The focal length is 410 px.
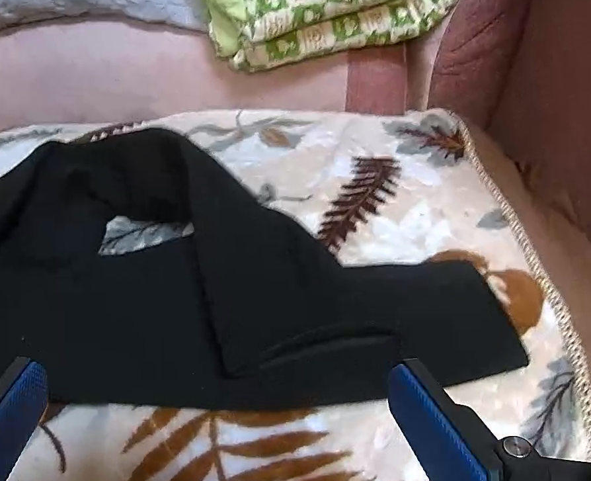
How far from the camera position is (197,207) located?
9.32 inches

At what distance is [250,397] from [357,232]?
188 millimetres

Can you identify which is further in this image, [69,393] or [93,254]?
[93,254]

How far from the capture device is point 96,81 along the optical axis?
0.551 m

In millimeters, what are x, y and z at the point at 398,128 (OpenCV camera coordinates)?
(145, -152, 535)

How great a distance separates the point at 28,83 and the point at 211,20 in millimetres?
336

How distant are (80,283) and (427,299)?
0.232 meters

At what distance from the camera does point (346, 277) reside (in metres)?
0.272

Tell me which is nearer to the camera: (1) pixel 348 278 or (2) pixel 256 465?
(2) pixel 256 465

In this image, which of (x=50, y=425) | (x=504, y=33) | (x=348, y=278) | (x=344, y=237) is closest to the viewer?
(x=50, y=425)

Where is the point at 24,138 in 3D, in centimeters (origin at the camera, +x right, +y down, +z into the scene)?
(-38.9, -15.3, 48.6)

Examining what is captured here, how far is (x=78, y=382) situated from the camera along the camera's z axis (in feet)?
0.616

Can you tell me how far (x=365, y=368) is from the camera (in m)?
0.221

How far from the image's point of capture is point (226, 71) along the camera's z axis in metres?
0.555

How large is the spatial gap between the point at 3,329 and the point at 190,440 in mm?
142

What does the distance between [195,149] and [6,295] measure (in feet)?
0.553

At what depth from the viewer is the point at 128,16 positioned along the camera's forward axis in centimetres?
51.6

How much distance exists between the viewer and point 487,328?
24.9 cm

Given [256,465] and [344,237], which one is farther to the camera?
[344,237]

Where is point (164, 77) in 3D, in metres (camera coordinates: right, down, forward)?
(-0.188, -0.246, 0.555)

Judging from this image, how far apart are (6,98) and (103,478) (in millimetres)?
671

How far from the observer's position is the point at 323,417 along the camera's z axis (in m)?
0.206

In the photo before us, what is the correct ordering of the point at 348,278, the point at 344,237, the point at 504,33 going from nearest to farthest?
the point at 348,278
the point at 344,237
the point at 504,33
